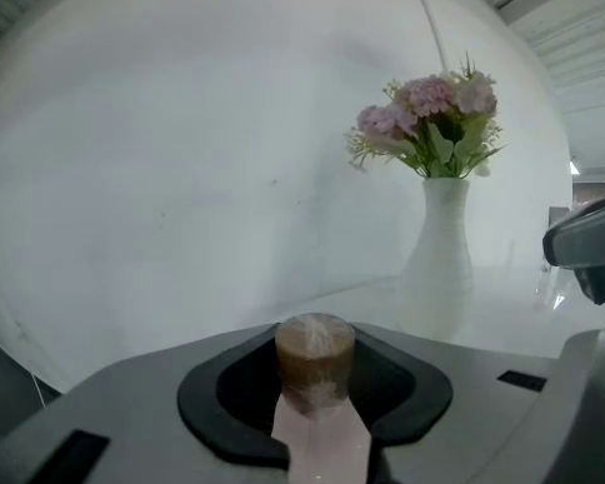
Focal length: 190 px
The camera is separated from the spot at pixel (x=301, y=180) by 399 mm.
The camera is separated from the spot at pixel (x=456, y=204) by 177 mm.
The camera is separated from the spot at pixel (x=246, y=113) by 356 mm.
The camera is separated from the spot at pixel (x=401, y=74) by 372 mm.
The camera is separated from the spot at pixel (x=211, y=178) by 375 mm.
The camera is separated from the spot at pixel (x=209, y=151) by 363 mm.
